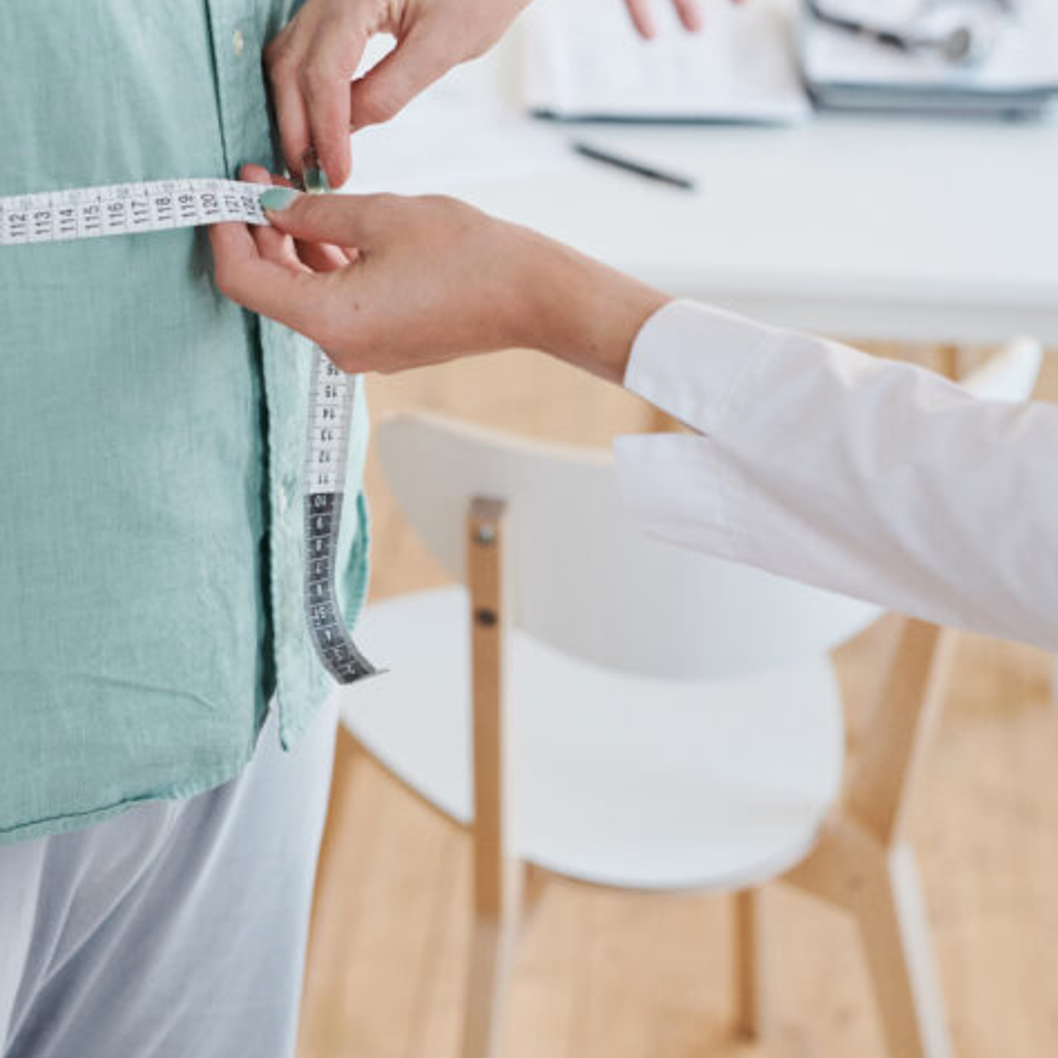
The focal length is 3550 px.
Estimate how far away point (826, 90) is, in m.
2.06
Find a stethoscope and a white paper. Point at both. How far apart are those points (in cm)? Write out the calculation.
Stethoscope: at (920, 39), depth ≈ 210.5 cm
White paper: at (666, 63), depth ≈ 213.0 cm
Offset in the image plane ≈ 14.9 cm
Depth offset = 213.0 - 210.5 = 2.5 cm
Straight-line distance = √(offset in the image plane² + depth offset²) = √(14.9² + 2.5²) = 15.1 cm
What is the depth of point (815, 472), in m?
1.30
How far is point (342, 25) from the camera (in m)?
1.35
